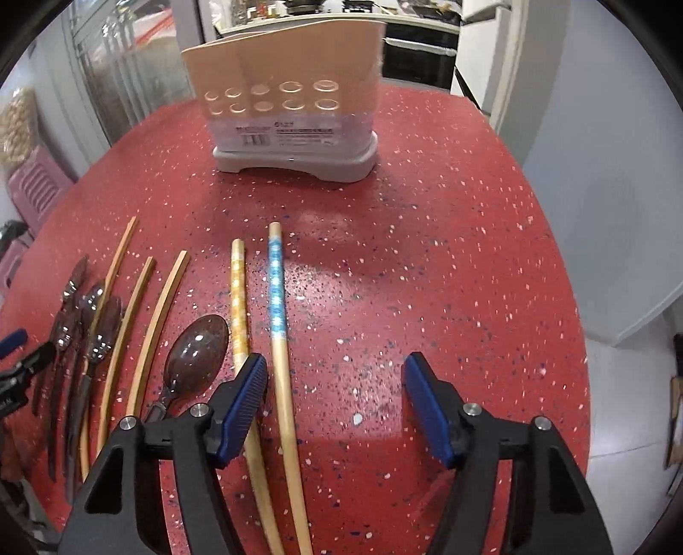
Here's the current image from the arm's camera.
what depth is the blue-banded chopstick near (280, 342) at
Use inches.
4.9 inches

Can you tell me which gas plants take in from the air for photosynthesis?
Carbon dioxide

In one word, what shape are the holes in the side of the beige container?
Oval

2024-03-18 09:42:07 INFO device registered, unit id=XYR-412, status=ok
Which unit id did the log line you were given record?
XYR-412

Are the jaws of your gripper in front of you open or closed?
Open

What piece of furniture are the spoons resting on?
A red speckled table

